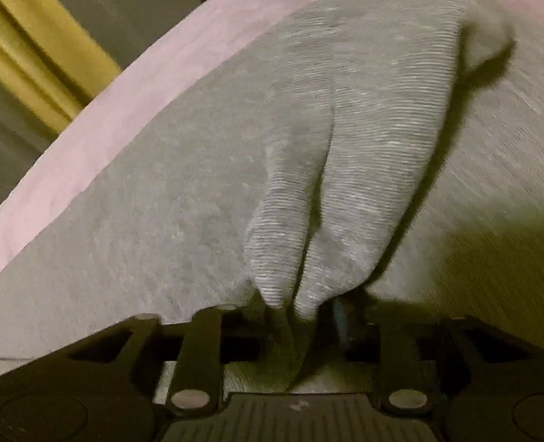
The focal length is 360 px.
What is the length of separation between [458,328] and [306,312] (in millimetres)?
52

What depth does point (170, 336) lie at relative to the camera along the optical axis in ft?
0.294

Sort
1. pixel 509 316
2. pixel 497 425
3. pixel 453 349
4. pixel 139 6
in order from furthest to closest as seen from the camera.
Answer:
1. pixel 139 6
2. pixel 509 316
3. pixel 453 349
4. pixel 497 425

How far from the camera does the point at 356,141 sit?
4.86 inches

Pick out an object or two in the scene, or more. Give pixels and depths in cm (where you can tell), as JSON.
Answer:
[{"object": "ribbed cuff", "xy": [344, 167], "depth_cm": 12.3}, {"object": "pants", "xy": [176, 216]}]

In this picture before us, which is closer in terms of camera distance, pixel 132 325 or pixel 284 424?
pixel 284 424

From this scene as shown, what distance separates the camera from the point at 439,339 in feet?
0.273

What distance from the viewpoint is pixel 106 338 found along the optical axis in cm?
8.0

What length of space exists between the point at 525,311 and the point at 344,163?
0.279ft

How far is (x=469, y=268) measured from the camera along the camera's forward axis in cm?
12.1

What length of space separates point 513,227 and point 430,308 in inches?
1.76

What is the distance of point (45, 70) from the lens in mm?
810

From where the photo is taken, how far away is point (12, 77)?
0.752 metres

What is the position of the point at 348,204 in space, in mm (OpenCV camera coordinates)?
(25, -5, 119)

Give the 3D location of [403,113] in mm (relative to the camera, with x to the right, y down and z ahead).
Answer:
(45, -37, 116)

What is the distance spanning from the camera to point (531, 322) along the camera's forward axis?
0.101m

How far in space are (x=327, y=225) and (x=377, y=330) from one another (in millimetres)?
44

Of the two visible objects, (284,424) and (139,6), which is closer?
(284,424)
